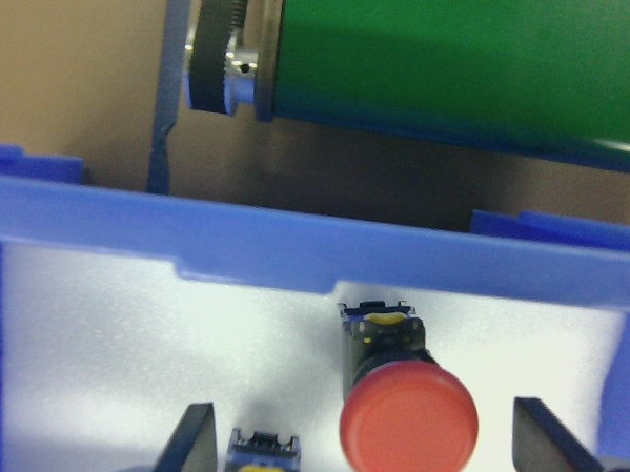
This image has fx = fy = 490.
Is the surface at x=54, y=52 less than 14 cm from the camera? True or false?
False.

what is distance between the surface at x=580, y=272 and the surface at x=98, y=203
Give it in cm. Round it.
Around 10 cm, point to point.

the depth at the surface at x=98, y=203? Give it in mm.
Looks like 93 mm.

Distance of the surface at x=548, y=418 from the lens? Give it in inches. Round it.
It's about 5 in away.

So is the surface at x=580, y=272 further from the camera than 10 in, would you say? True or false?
False.

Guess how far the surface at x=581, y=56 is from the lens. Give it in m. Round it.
Roughly 0.16 m from the viewpoint.

